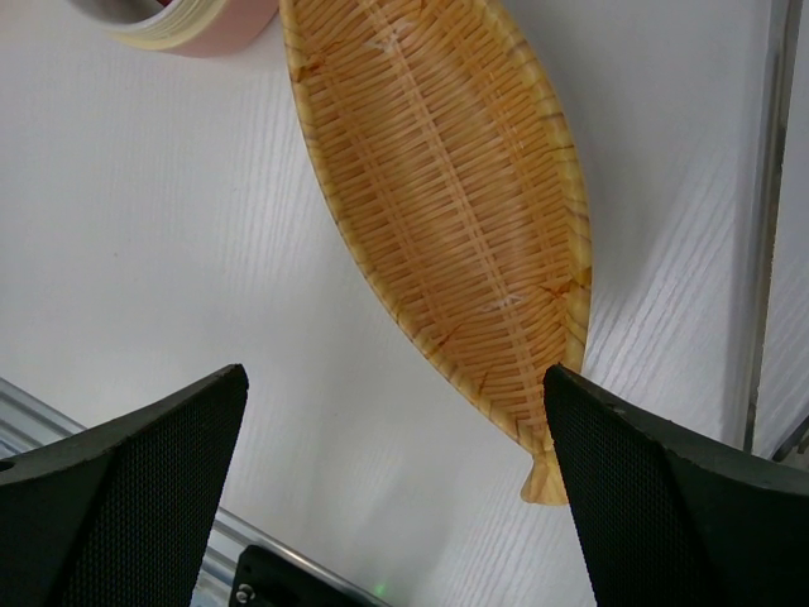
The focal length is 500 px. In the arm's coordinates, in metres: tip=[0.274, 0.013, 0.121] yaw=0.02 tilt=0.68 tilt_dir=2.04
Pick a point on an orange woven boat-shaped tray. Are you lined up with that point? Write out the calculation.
Orange woven boat-shaped tray: at (436, 133)
Going straight down, the gripper lands at: (460, 301)
Error right in the picture ≈ -0.015 m
Error up in the picture ≈ 0.075 m
Picture right, in the arm's axes = (cos(yaw), sin(yaw)) = (cos(0.02), sin(0.02)) = (1.000, 0.020)
Picture up, in the arm's axes = (-sin(yaw), cos(yaw)) = (-0.020, 1.000)
Move = error right * picture right + error up * picture up = -0.015 * (1.000, 0.020) + 0.075 * (-0.020, 1.000) = (-0.017, 0.075) m
New position = tip + move = (0.274, 0.013) + (-0.017, 0.075) = (0.257, 0.088) m
Distance to move = sqrt((-0.017)^2 + 0.075^2) = 0.077 m
Lined up (within 0.02 m)? 0.077 >= 0.02, so no
